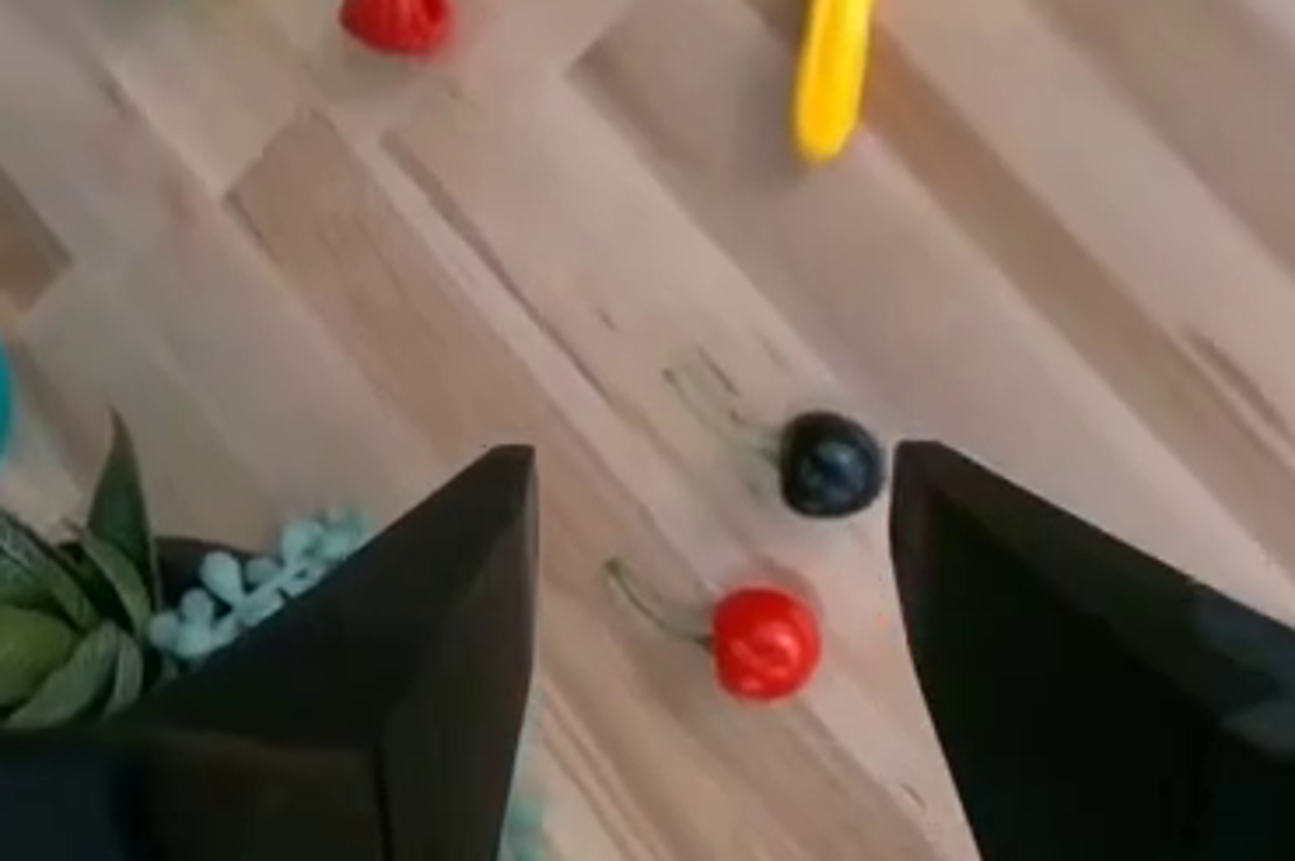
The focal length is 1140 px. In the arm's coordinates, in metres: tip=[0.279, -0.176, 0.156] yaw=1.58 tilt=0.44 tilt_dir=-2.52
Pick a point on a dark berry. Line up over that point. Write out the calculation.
Dark berry: pixel (831, 467)
Spot straight below the gripper: (845, 374)
Error right in the picture ≈ -0.001 m
Error up in the picture ≈ -0.020 m
Picture right, in the arm's axes = (cos(yaw), sin(yaw)) = (cos(1.58), sin(1.58)) = (-0.009, 1.000)
Picture up, in the arm's axes = (-sin(yaw), cos(yaw)) = (-1.000, -0.009)
Move = error right · picture right + error up · picture up = -0.001 · (-0.009, 1.000) + (-0.020) · (-1.000, -0.009) = (0.020, -0.001) m
Target = tip + move = (0.279, -0.176) + (0.020, -0.001) = (0.299, -0.177) m
Length of the move = √(0.020² + (-0.001)²) = 0.02002 m
Lined up before moving (within 0.02 m)? 0.02002 ≥ 0.02, so no
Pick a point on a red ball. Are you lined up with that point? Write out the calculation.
Red ball: pixel (764, 638)
Spot straight below the gripper: (845, 374)
Error right in the picture ≈ -0.017 m
Error up in the picture ≈ -0.061 m
Picture right, in the arm's axes = (cos(yaw), sin(yaw)) = (cos(1.58), sin(1.58)) = (-0.009, 1.000)
Picture up, in the arm's axes = (-sin(yaw), cos(yaw)) = (-1.000, -0.009)
Move = error right · picture right + error up · picture up = -0.017 · (-0.009, 1.000) + (-0.061) · (-1.000, -0.009) = (0.061, -0.016) m
Target = tip + move = (0.279, -0.176) + (0.061, -0.016) = (0.340, -0.192) m
Length of the move = √(0.061² + (-0.016)²) = 0.063 m
Lined up (within 0.02 m)? 0.063 ≥ 0.02, so no
